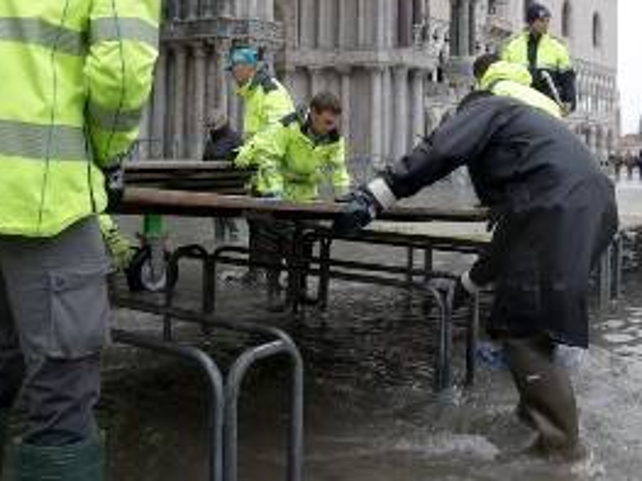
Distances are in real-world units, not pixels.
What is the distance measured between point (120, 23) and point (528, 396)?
243 centimetres

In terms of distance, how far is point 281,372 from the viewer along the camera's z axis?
212 inches

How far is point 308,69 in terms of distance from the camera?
26538mm

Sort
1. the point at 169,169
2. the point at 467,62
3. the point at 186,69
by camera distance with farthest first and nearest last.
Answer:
the point at 467,62 > the point at 186,69 > the point at 169,169

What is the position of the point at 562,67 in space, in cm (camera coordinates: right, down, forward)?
(253, -183, 988)

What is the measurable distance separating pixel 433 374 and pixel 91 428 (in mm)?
3087

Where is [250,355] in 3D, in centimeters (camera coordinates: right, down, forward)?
(-23, 37, 318)

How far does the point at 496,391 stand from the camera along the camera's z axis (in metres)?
5.10

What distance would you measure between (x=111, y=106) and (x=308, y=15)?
24.7 metres

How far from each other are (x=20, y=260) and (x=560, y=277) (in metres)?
2.34

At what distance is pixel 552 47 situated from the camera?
32.0 feet

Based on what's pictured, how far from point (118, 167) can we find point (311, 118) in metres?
4.63

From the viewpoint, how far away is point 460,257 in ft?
35.4

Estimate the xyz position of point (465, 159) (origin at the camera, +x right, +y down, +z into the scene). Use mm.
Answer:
(611, -349, 4024)

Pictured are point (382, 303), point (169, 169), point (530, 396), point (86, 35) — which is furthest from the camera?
point (382, 303)

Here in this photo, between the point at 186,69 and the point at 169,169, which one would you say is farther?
the point at 186,69

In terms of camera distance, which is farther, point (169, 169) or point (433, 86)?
point (433, 86)

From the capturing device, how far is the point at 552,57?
9774 millimetres

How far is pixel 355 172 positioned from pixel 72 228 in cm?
2331

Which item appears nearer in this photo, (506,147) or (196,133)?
(506,147)

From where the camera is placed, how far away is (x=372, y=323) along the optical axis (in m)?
6.92

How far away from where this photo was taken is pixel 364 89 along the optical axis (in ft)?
86.6

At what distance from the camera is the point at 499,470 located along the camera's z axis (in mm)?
3845
